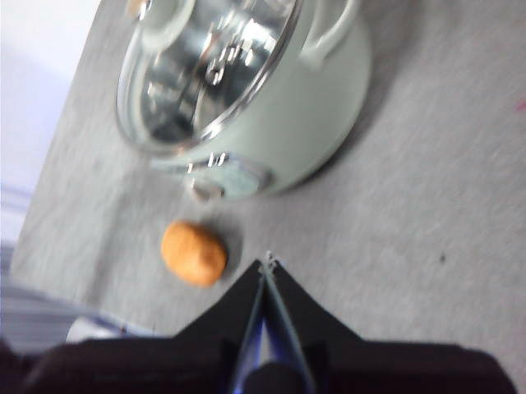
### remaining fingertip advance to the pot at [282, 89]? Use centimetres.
17.3 cm

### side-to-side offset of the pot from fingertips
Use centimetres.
1.0 cm to the right

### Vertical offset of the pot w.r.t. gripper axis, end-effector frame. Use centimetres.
4.6 cm up

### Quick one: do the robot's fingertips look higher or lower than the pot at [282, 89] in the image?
lower

